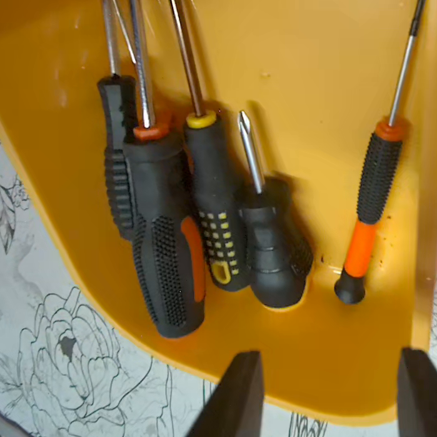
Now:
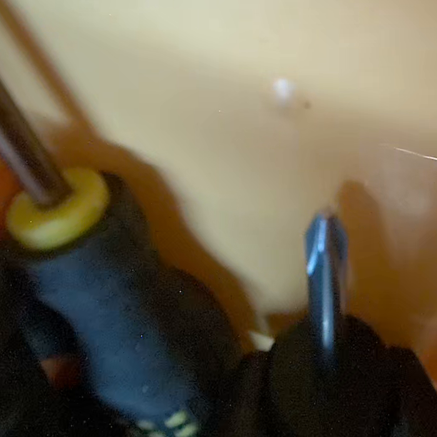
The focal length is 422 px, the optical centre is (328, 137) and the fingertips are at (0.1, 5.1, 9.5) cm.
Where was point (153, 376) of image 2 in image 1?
[218, 191]
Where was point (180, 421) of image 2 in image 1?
[223, 217]
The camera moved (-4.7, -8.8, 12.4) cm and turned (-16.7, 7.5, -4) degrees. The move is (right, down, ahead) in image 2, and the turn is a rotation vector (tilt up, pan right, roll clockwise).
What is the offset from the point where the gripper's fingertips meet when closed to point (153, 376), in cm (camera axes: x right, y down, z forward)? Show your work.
In image 1: (218, 191)
Lens distortion: small
Corrected for the turn = (218, 191) rotated by (16.7, -7.5, 4) degrees = (156, 56)
Parallax in y = 56 - 376 = -320 px
Pixels from centre = 56 - 137 = -81 px
Depth = (focal length * move down - pixels from centre * move ahead) / parallax = (422 * (-8.8) - (-81) * 12.4) / (-320) = (-3713.6 - (-1004.4)) / (-320) = -2709.2 / (-320) = 8.5 cm
Right of the camera ≈ -3.5 cm
Down from the camera ≈ 4.5 cm
From the fingertips = (right, down, depth) - fingertips = (-3.5, 4.5, 8.5) - (0.1, 5.1, 9.5) = (-3.6, -0.6, -1.0) cm
Between the fingers? maybe
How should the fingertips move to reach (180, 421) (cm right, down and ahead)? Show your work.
In image 1: (223, 217)
Lens distortion: small
Corrected for the turn = (223, 217) rotated by (16.7, -7.5, 4) degrees = (162, 84)
Parallax in y = 84 - 421 = -337 px
Pixels from centre = 84 - 137 = -53 px
Depth = (focal length * move down - pixels from centre * move ahead) / parallax = (422 * (-8.8) - (-53) * 12.4) / (-337) = (-3713.6 - (-657.2)) / (-337) = -3056.4 / (-337) = 9.1 cm
Right of the camera ≈ -3.2 cm
Down from the camera ≈ 5.7 cm
From the fingertips = (right, down, depth) - fingertips = (-3.2, 5.7, 9.1) - (0.1, 5.1, 9.5) = (-3.3, 0.6, -0.4) cm
Between the fingers? maybe
